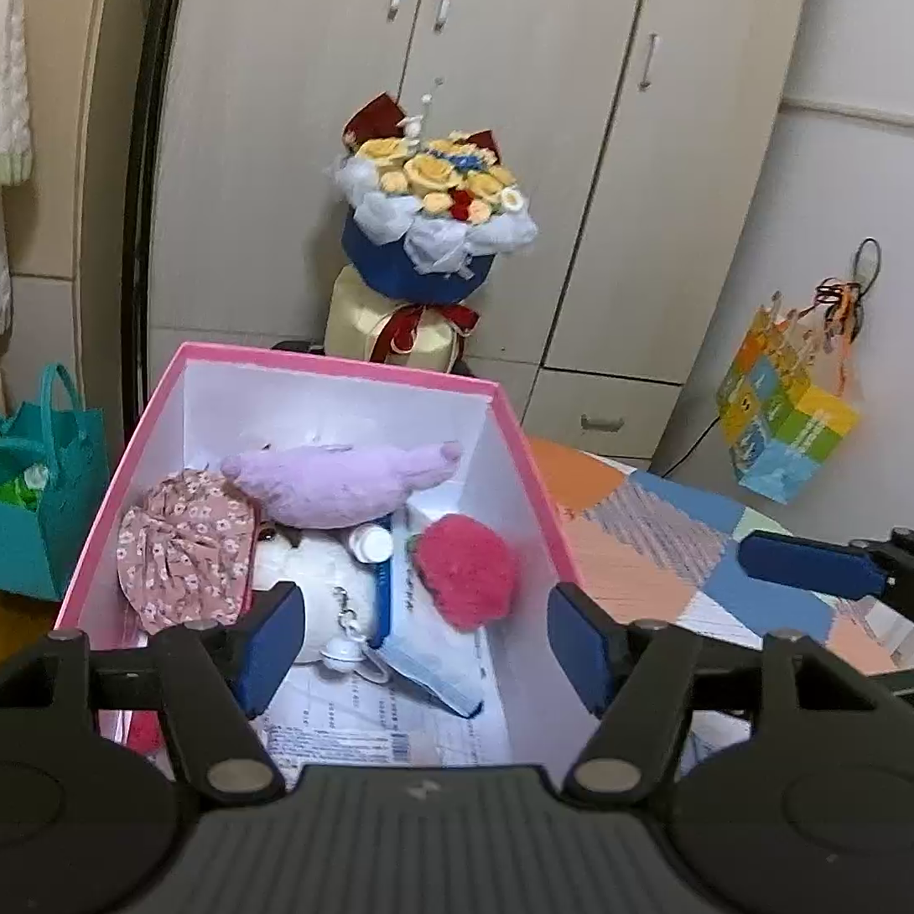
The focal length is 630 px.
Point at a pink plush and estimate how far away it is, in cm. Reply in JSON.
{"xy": [465, 565], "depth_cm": 30.5}
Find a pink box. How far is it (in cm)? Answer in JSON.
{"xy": [219, 398], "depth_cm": 38.4}
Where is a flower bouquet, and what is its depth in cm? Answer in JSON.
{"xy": [438, 209], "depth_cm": 68.9}
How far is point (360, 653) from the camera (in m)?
0.287
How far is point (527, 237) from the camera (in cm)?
76.3
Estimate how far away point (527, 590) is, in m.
0.310
